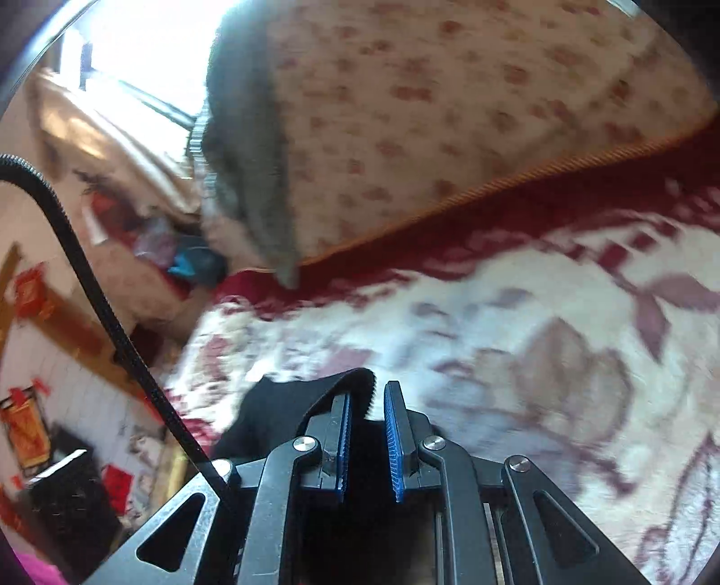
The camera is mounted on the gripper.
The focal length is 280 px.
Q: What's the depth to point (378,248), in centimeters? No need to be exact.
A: 40 cm.
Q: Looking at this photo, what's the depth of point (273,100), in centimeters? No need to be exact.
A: 36 cm.
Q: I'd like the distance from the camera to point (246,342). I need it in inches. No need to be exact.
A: 25 in.
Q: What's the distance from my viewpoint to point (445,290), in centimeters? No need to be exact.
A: 25 cm.
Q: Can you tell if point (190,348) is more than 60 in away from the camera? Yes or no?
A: No.
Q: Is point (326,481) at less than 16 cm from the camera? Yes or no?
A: Yes.
